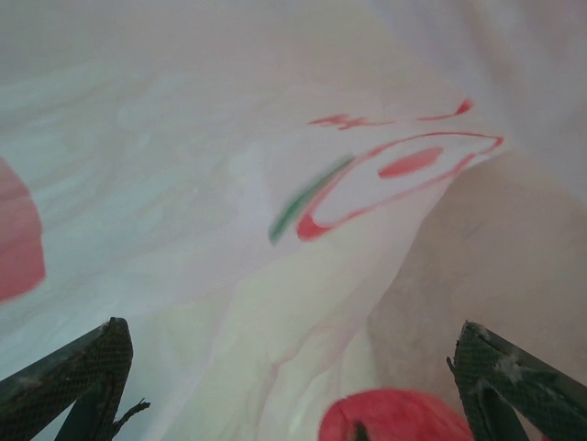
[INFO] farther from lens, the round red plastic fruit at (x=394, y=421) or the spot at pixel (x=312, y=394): the spot at pixel (x=312, y=394)
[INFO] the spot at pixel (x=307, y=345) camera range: 9.2 in
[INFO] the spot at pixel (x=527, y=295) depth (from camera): 6.7 in
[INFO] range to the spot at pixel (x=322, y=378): 8.6 in
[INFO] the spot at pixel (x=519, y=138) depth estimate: 7.9 in
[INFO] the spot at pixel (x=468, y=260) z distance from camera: 7.6 in
